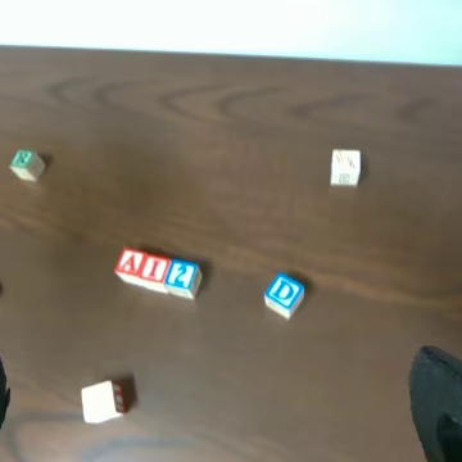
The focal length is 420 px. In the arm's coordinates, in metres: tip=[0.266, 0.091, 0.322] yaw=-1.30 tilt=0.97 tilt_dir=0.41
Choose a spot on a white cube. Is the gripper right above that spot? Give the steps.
White cube: pixel (347, 159)
Where the gripper would land: (275, 449)
Gap right in the picture ≈ 0.107 m
Gap up in the picture ≈ 0.291 m
Picture right, in the arm's axes = (cos(yaw), sin(yaw)) = (cos(-1.30), sin(-1.30)) = (0.267, -0.964)
Picture up, in the arm's axes = (-sin(yaw), cos(yaw)) = (0.964, 0.267)
Move = gap right × picture right + gap up × picture up = 0.107 × (0.267, -0.964) + 0.291 × (0.964, 0.267) = (0.309, -0.025) m
Goal = tip + move = (0.266, 0.091) + (0.309, -0.025) = (0.575, 0.066) m
Length of the move = √(0.309² + (-0.025)²) = 0.310 m
Lined up (within 0.02 m)? 0.310 ≥ 0.02, so no
